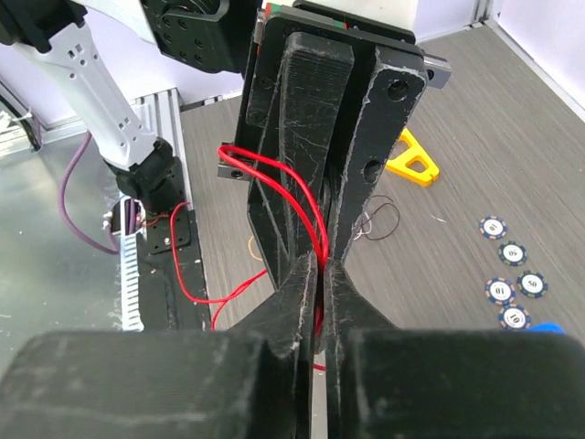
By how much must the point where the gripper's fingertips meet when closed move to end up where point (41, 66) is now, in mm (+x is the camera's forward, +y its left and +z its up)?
(284, 270, 176)

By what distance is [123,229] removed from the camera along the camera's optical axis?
0.70m

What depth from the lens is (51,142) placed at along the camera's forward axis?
2.819 feet

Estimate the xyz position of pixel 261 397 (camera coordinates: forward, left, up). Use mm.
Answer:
(43, 3, -19)

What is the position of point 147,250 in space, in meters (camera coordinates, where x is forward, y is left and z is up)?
(0.664, 0.233, -0.050)

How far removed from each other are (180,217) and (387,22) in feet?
1.93

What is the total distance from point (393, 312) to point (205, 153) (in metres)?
0.46

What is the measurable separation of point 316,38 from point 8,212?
82.6 cm

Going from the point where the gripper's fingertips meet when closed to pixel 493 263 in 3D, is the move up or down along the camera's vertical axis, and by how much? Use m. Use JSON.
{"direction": "down", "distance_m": 0.047}

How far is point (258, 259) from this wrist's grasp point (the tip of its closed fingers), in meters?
0.48

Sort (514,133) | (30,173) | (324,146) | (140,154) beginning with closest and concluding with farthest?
(324,146)
(140,154)
(514,133)
(30,173)

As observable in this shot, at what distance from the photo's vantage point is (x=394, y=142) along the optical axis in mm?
151

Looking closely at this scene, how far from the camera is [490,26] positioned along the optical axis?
84.3cm

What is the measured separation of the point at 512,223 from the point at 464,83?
331 millimetres

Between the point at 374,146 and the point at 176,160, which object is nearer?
the point at 374,146

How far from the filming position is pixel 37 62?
42.9cm

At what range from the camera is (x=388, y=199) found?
25.20 inches

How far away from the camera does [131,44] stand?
79.7 centimetres

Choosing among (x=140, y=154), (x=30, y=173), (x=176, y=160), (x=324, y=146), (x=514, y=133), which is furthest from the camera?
(x=30, y=173)

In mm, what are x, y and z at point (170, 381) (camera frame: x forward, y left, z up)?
(33, 10, -13)

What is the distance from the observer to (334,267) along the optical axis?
12.7 centimetres

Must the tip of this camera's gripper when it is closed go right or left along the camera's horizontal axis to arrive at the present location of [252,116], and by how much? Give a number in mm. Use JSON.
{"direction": "left", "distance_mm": 27}

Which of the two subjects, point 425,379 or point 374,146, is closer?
point 425,379

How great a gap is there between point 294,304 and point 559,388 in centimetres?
6.9

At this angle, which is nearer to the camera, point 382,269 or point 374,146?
point 374,146

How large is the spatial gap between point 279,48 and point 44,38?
373 millimetres

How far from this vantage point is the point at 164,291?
2.032 ft
